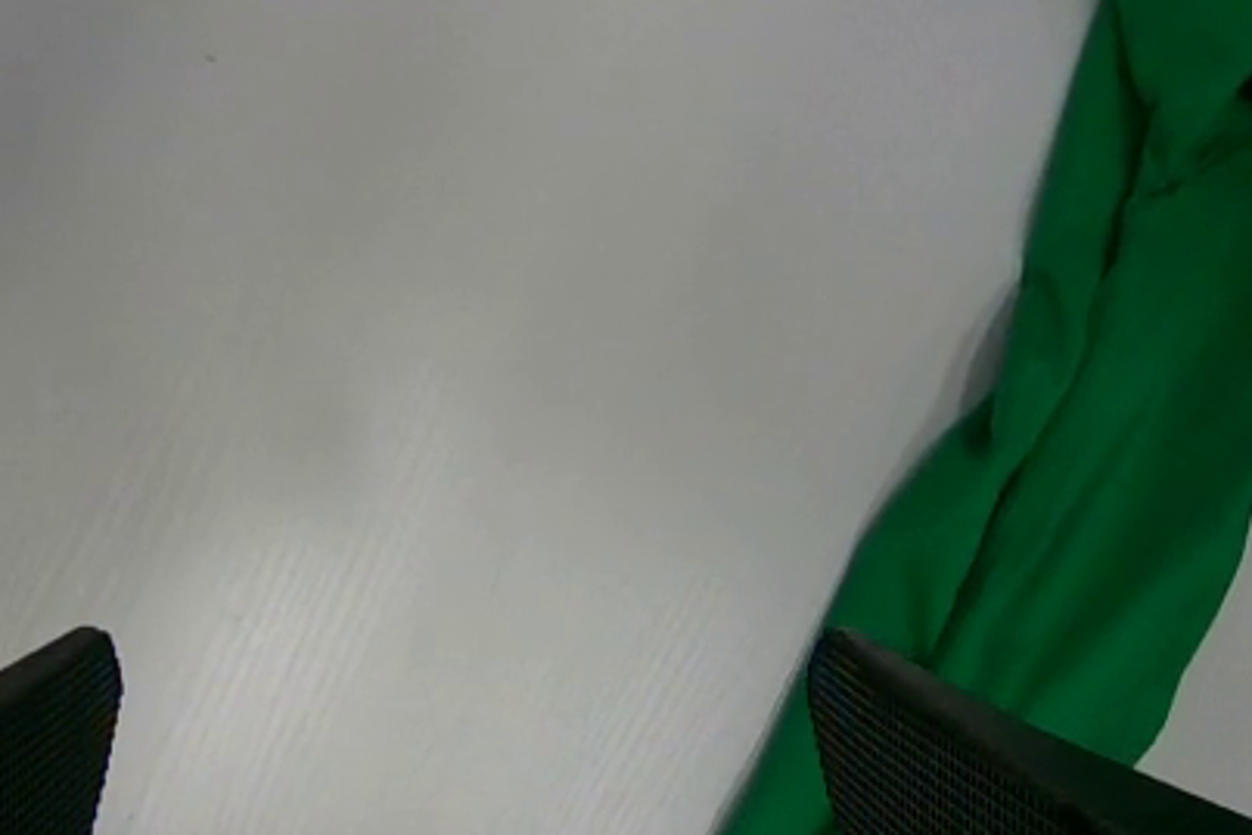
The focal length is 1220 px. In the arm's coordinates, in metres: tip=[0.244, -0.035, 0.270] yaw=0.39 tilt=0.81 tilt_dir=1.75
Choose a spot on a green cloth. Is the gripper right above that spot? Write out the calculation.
Green cloth: at (1206, 274)
Going straight down, the gripper lands at: (299, 499)
Offset right in the image ≈ 0.331 m
Offset up in the image ≈ 0.078 m
Image right, in the arm's axes = (cos(yaw), sin(yaw)) = (cos(0.39), sin(0.39)) = (0.925, 0.380)
Image up, in the arm's axes = (-sin(yaw), cos(yaw)) = (-0.380, 0.925)
Move = offset right × image right + offset up × image up = 0.331 × (0.925, 0.380) + 0.078 × (-0.380, 0.925) = (0.277, 0.198) m
Goal = tip + move = (0.244, -0.035) + (0.277, 0.198) = (0.521, 0.163) m
Distance to move = √(0.277² + 0.198²) = 0.340 m
Lined up (within 0.02 m)? 0.340 ≥ 0.02, so no
